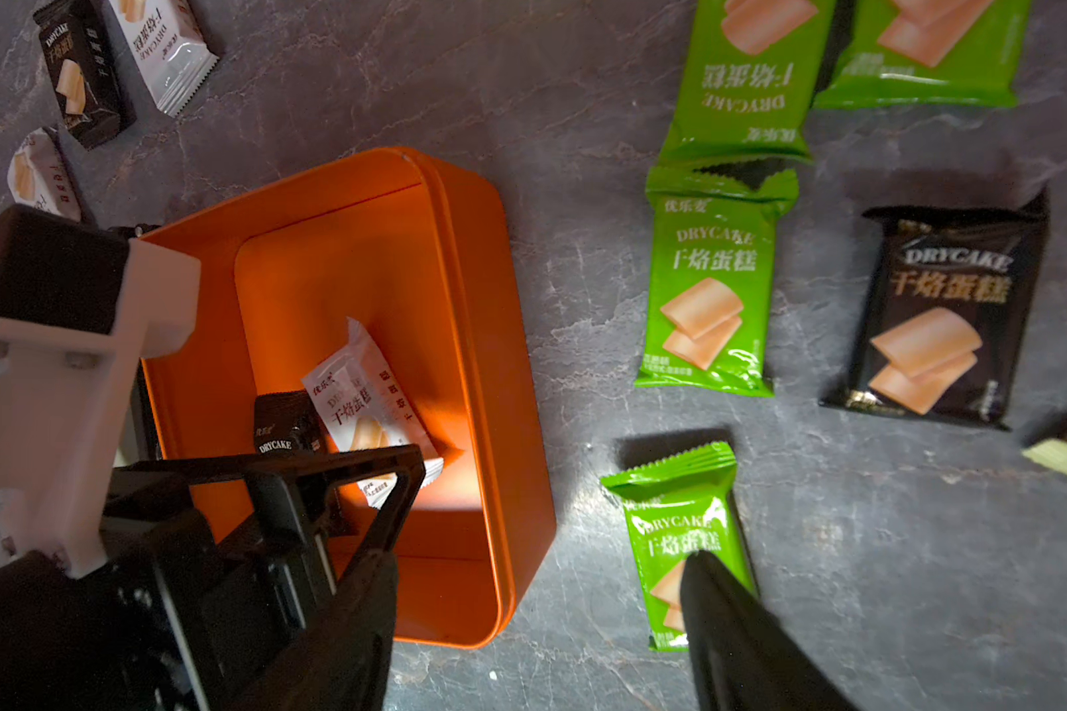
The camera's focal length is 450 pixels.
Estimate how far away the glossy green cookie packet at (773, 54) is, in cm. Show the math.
Real span ≈ 4.3 cm
Edges: (691, 39), (819, 63)
Span in the image = √((819 - 691)² + (63 - 39)²) = 130 px
Distance = focal length · real span / span in the image = 450 · 4.3 / 130 = 14.9 cm
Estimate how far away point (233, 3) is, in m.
0.26
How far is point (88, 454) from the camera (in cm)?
12.0
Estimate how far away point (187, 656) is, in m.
0.11
